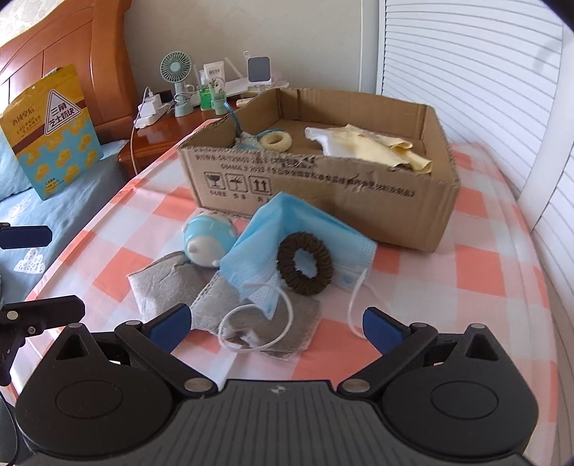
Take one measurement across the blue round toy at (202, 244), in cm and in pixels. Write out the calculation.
Real size ≈ 4.6 cm
Opposite edges: (190, 261), (223, 215)
Apparent size = √((223 − 190)² + (261 − 215)²) = 57 px
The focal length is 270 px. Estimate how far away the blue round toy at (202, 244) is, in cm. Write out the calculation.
Distance from the camera = focal length × real size / apparent size = 270 × 4.6 / 57 = 21.8 cm
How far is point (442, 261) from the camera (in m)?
0.212
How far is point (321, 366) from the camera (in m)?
0.166
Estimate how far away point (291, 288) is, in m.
0.200
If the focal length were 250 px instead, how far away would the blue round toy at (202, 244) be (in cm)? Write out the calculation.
Distance from the camera = focal length × real size / apparent size = 250 × 4.6 / 57 = 20.2 cm
